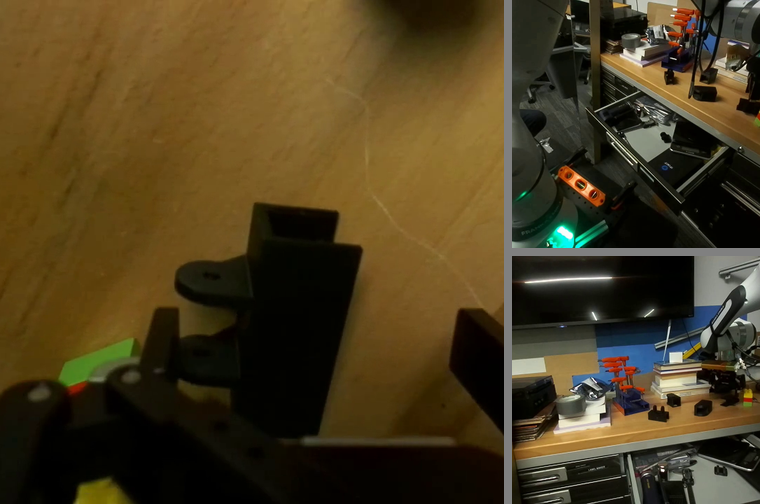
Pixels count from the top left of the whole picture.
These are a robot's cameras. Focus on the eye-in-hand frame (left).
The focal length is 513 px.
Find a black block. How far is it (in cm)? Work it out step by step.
Pixel: (300, 314)
Edge pixels: (176, 292), (343, 333)
Apparent size = √((343 - 176)² + (333 - 292)²) = 172 px
Actual size ≈ 5.6 cm
Distance = focal length · actual size / apparent size = 513 · 5.6 / 172 = 16.7 cm
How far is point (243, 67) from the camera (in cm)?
16.7
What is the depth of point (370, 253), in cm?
19.5
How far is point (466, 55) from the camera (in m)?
0.167
